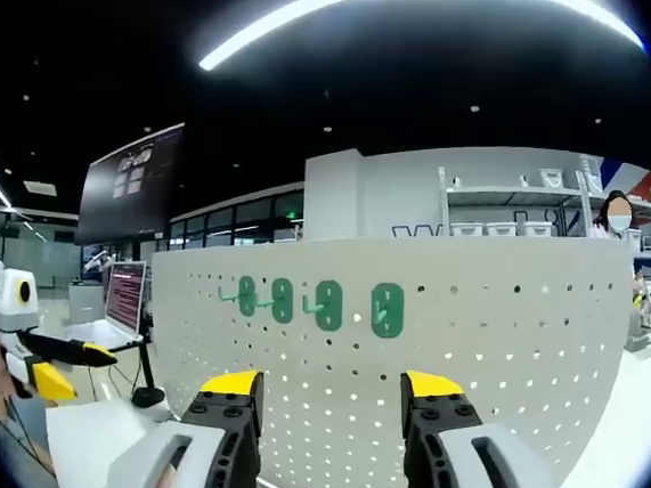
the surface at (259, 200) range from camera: 4.1 m
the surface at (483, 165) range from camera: 2.2 m
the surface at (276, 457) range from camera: 0.2 m
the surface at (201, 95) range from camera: 1.9 m
